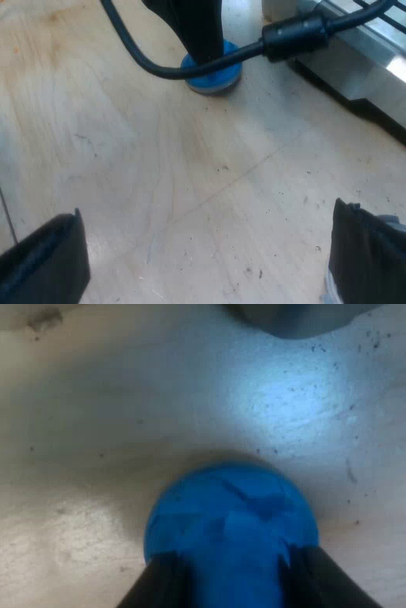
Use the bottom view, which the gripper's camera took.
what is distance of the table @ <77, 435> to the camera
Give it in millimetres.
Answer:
134 mm.
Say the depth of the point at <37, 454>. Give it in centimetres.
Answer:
13.4 cm.
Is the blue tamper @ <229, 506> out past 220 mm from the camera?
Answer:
No.
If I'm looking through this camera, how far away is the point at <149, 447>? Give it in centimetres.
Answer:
13.6 cm.
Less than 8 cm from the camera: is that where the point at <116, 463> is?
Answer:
No.
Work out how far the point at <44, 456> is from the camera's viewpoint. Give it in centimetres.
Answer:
13.4 cm.
